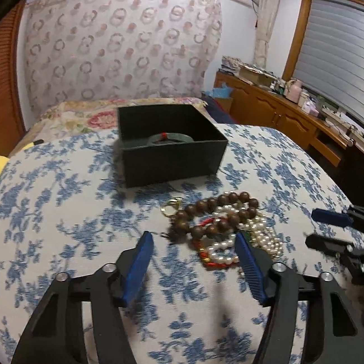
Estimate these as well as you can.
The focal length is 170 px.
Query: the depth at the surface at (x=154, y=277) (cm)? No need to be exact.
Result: 13 cm
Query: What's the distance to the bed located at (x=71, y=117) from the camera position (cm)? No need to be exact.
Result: 93 cm
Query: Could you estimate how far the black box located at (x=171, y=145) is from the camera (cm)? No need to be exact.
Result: 18 cm
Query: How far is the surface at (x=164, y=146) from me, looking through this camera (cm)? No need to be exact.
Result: 18 cm
